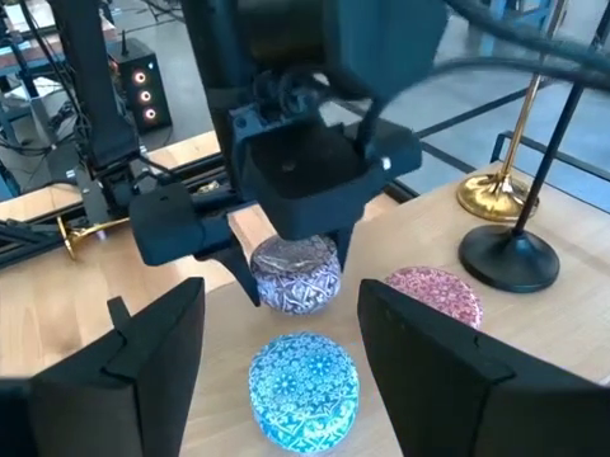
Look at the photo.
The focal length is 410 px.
[request] teleop check: sideways distance from claw to the black candlestick at (507,255) in mm? No need to be exact. Reply in plain English.
[reply] Close to 184 mm right.
[request] Relative to the gripper, how far over to the left or right is the gold candlestick at (493,194) in mm? No need to be exact. Reply in plain English.
[reply] About 208 mm right.
[request] Tell me the distance from the camera to the black candlestick at (507,255). In mm, please. No need to be exact. Reply in plain English.
[reply] Its depth is about 306 mm.
